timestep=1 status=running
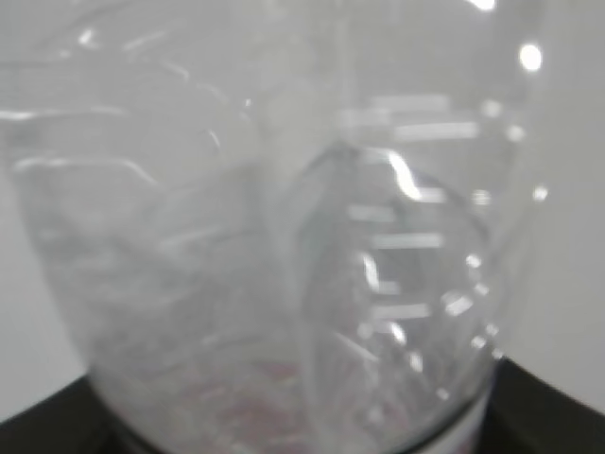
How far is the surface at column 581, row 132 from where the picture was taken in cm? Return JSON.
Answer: {"value_cm": 28.8}
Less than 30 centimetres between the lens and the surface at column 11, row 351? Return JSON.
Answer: {"value": true}
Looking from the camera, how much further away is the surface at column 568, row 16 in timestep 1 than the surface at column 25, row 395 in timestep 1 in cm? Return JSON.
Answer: {"value_cm": 5.9}
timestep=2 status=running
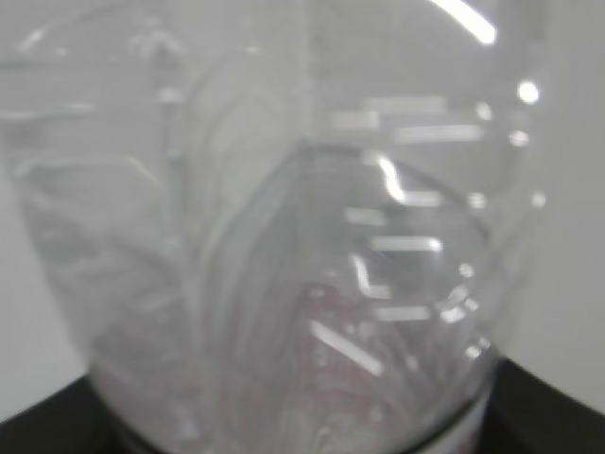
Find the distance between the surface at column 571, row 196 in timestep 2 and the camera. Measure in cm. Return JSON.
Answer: {"value_cm": 28.3}
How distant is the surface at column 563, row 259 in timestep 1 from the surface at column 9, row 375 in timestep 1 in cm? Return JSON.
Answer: {"value_cm": 31.2}
